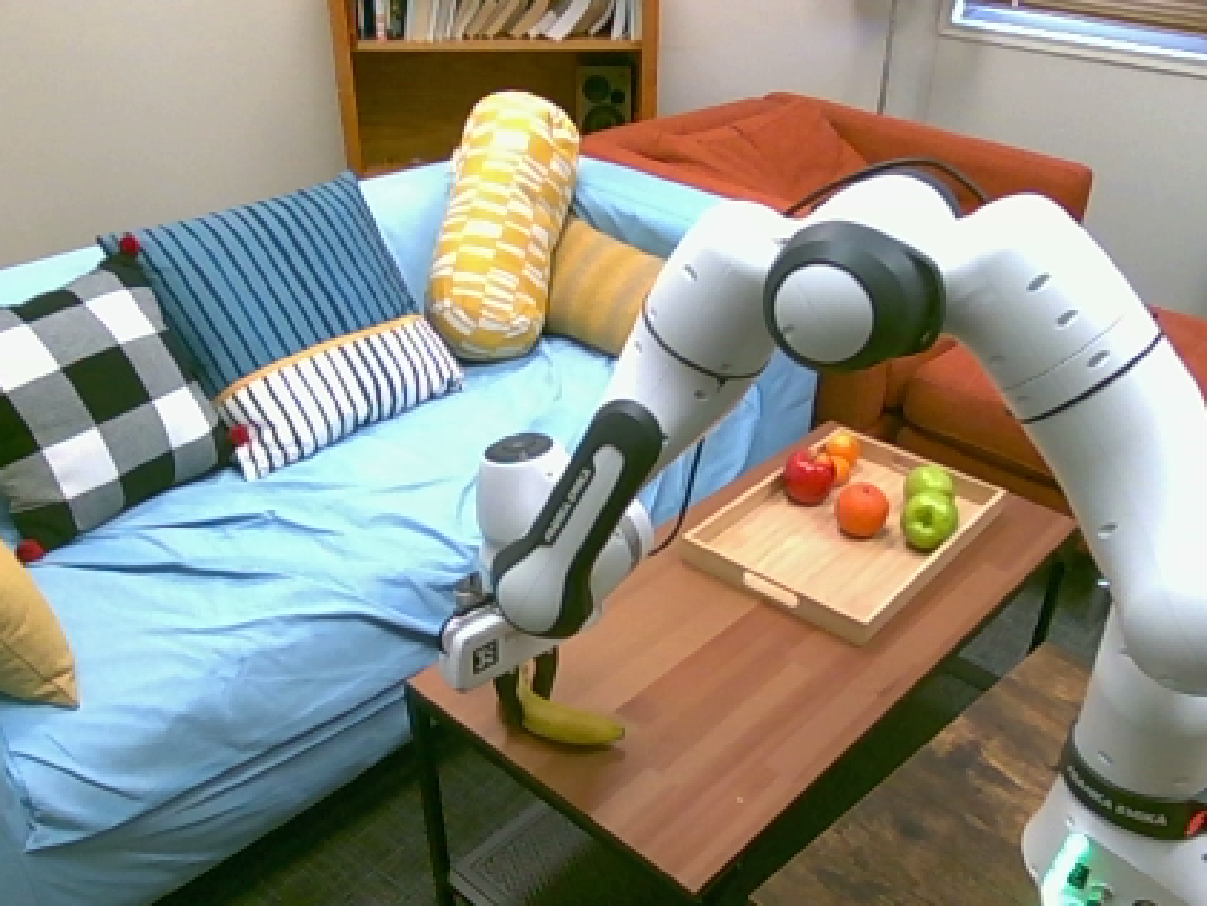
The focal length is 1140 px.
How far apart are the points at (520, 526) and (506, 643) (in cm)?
15.0
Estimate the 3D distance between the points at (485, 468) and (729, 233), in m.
0.349
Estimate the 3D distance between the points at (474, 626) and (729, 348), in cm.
41.8
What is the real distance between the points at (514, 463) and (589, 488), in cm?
14.2
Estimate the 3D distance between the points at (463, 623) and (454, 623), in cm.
1.0
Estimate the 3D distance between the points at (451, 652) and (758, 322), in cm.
47.6
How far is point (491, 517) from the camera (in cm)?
109.5
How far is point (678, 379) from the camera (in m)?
0.913
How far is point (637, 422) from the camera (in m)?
0.915
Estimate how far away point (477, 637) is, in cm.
114.5
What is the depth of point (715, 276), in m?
0.863
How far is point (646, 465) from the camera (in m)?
0.928
